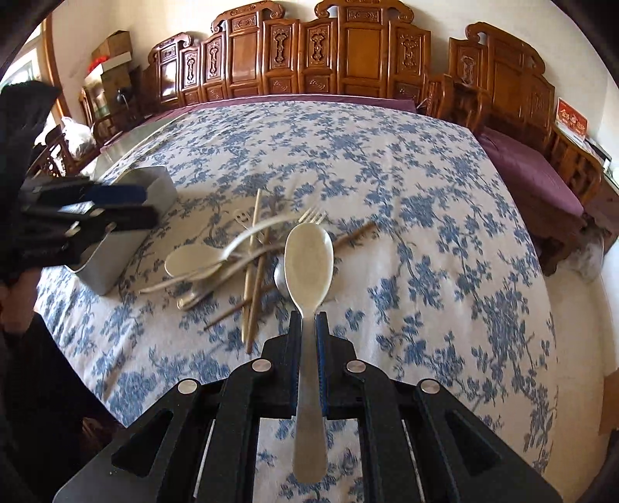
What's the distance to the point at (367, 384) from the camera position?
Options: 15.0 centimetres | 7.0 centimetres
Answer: 7.0 centimetres
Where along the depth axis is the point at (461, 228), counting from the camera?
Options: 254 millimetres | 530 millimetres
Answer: 254 millimetres
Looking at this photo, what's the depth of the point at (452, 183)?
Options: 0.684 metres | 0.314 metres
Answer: 0.314 metres
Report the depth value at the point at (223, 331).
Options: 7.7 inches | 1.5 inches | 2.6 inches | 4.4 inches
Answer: 7.7 inches
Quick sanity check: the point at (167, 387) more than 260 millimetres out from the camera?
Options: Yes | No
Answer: No
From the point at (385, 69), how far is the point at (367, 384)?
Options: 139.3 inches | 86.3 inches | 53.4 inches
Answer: 53.4 inches
